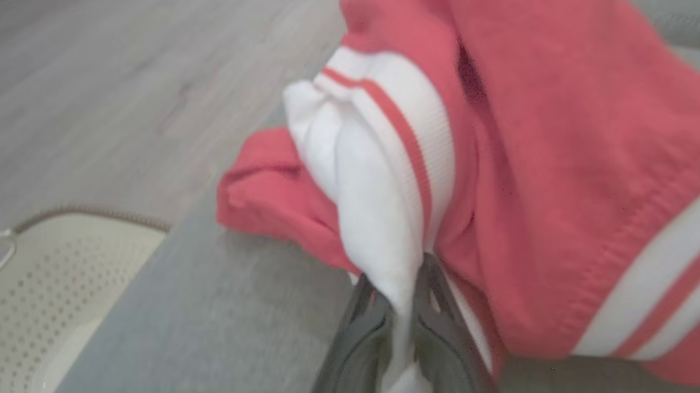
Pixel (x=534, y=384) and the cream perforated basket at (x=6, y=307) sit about 585 millimeters from each other.
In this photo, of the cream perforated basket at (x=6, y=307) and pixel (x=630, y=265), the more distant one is the cream perforated basket at (x=6, y=307).
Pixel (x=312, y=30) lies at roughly 1083 millimeters from the camera.
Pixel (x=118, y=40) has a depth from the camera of 1115 millimeters.
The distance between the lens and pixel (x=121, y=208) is 698 millimeters.
